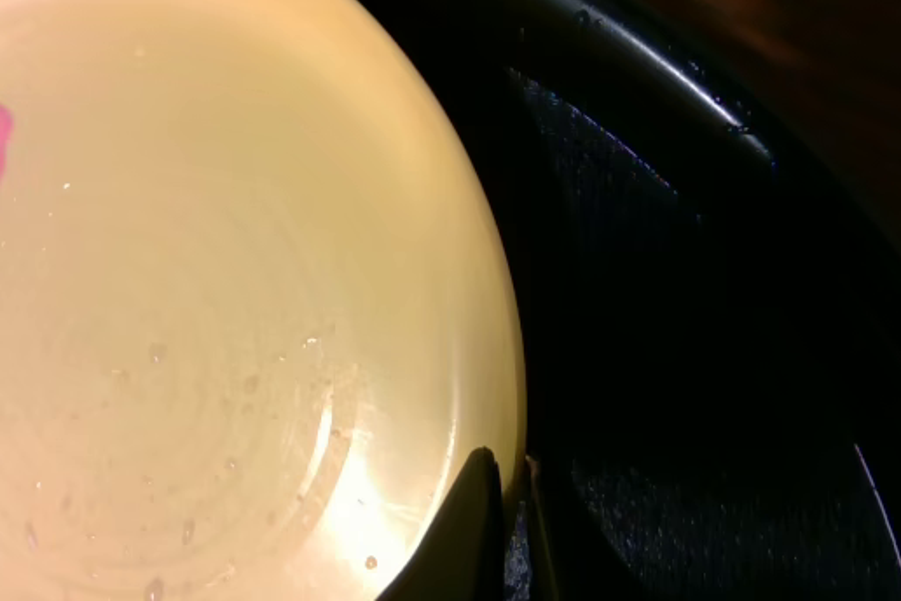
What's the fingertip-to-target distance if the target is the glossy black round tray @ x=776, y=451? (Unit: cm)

I estimate 5.5 cm.

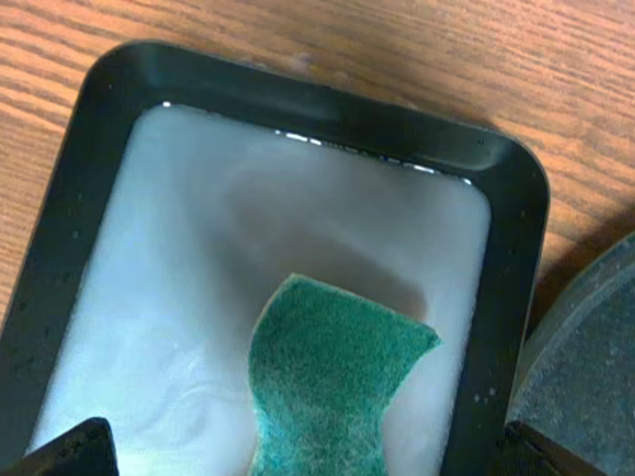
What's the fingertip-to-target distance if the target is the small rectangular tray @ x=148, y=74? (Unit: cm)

I estimate 17.3 cm.

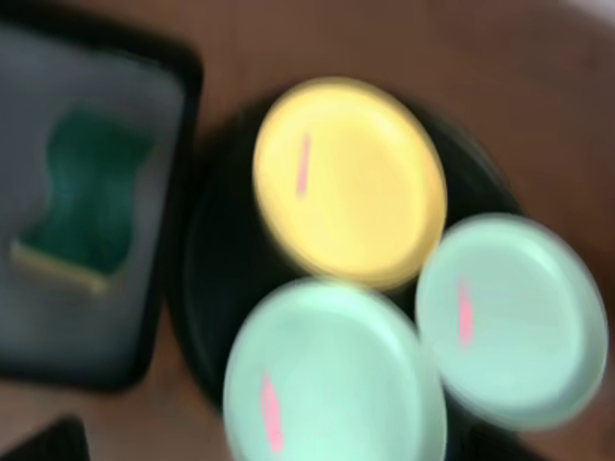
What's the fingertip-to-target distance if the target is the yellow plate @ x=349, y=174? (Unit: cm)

I estimate 37.0 cm.

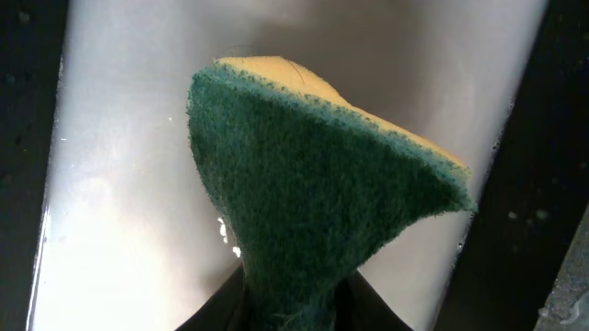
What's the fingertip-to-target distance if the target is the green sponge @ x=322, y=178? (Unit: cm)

I estimate 4.6 cm.

